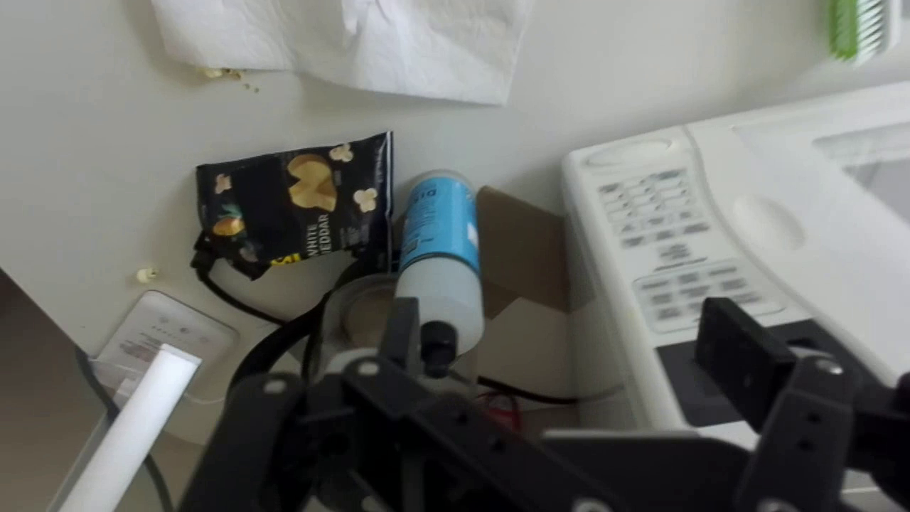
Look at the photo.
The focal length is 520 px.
I'd like the real length of the black snack bag near (295, 205), please. (in millimetres) 165 millimetres
The black snack bag near (295, 205) less wide than 48 millimetres? no
How far into the scene is the blue label near (441, 217), counting from the camera, in millimetres? 410 millimetres
